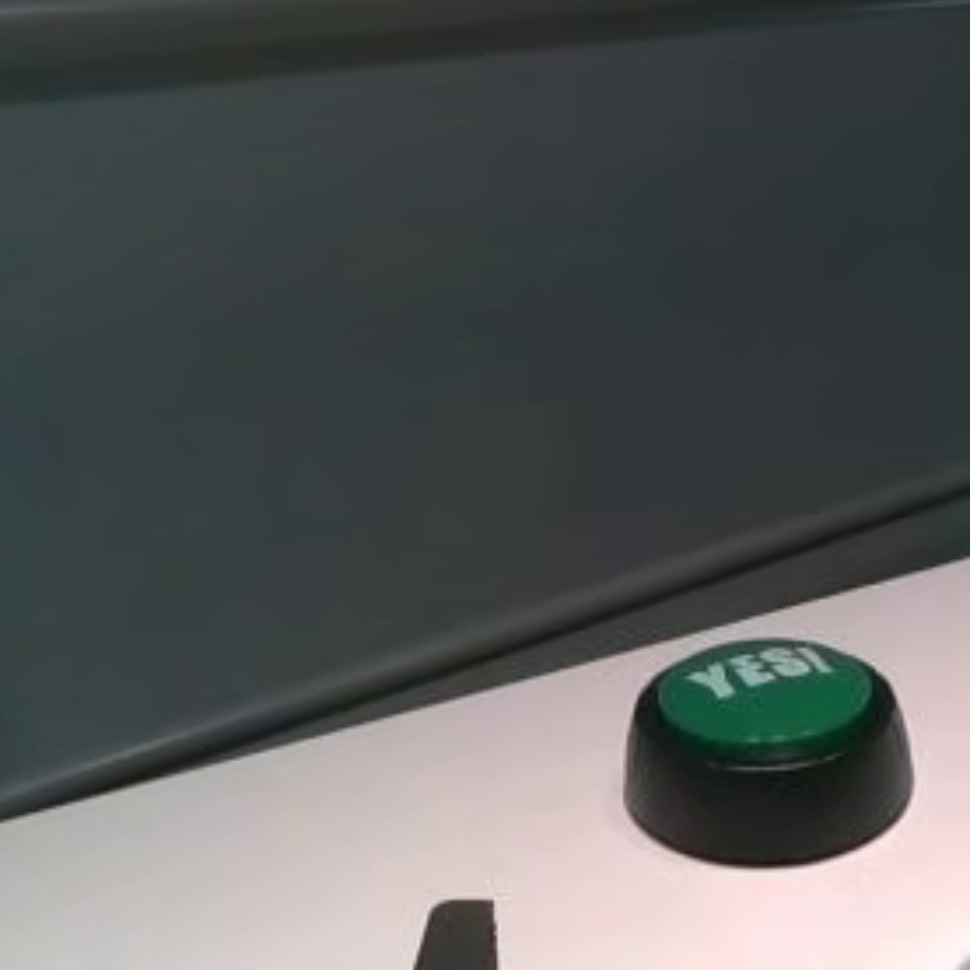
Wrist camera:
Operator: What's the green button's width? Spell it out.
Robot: Six centimetres.
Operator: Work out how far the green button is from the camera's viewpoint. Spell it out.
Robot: Thirty-nine centimetres.
